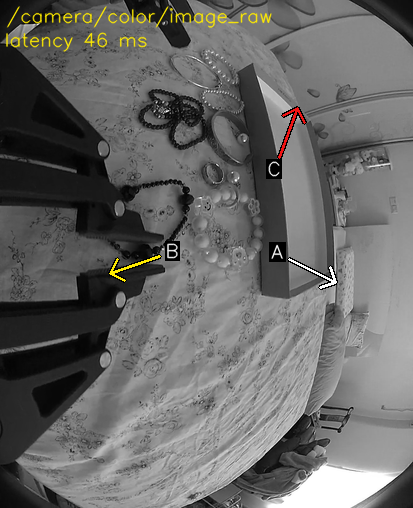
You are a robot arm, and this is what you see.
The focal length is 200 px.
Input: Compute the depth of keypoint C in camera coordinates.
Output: 10.8 in
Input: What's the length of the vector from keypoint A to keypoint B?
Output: 69.8 in
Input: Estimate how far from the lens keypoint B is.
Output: 3.0 in
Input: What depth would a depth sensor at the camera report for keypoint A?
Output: 55.5 in
